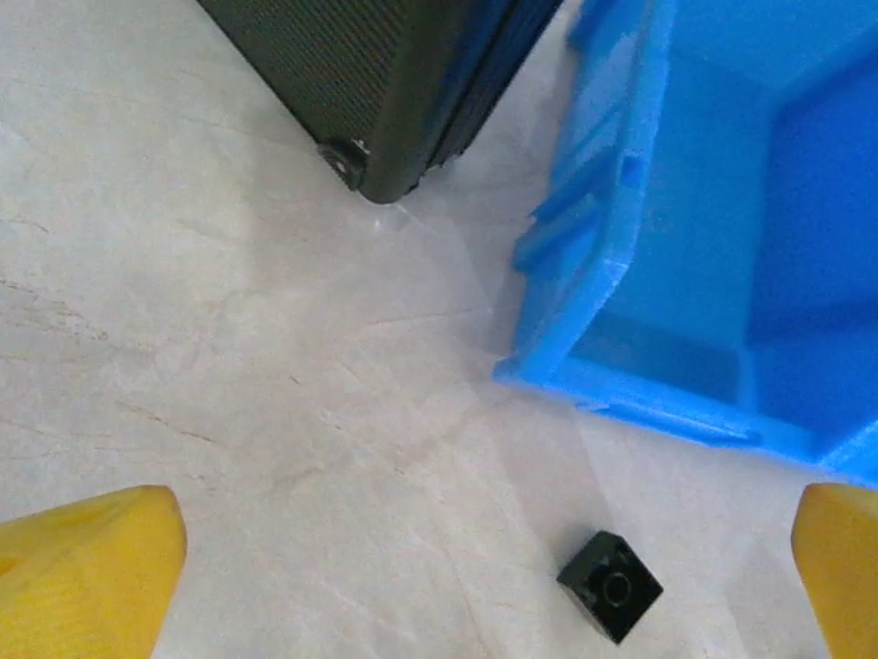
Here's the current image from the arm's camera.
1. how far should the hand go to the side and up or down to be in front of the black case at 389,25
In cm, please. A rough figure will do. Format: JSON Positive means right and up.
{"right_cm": -3, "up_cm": 6}
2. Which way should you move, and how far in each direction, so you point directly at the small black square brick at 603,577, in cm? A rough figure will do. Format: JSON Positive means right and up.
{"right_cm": 5, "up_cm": -15}
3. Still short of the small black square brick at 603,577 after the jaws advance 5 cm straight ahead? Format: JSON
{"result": true}
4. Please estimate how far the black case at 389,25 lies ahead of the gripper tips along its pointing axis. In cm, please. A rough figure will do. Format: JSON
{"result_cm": 11}
